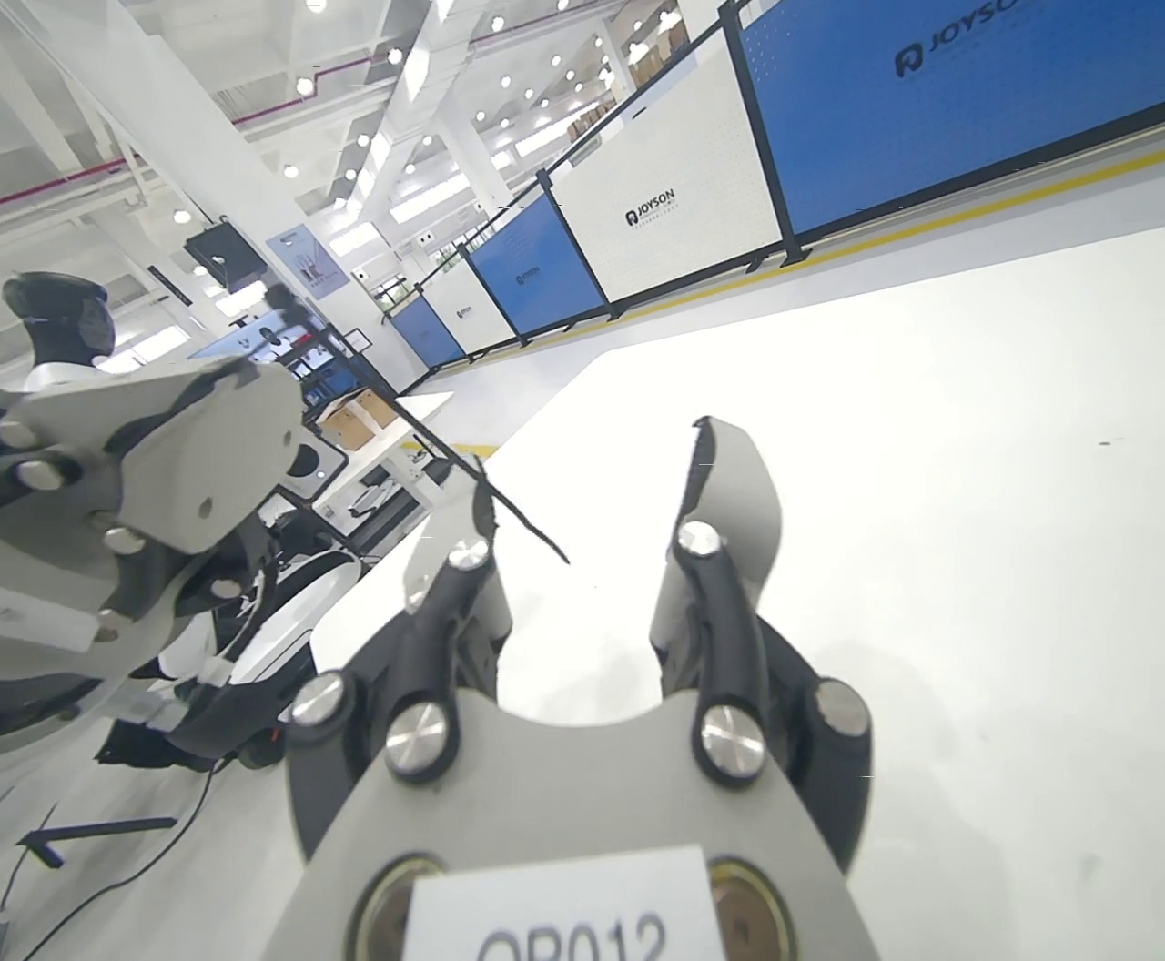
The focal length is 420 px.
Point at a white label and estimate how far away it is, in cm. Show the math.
Location: (554, 900)
Endpoints: (410, 903), (712, 903)
Span in the image = 712 - 410 = 302 px
Real span ≈ 3.3 cm
Depth = focal length · real span / span in the image = 420 · 3.3 / 302 = 4.6 cm
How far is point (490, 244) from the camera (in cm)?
335.1
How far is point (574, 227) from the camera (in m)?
2.78
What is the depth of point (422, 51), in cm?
450.3
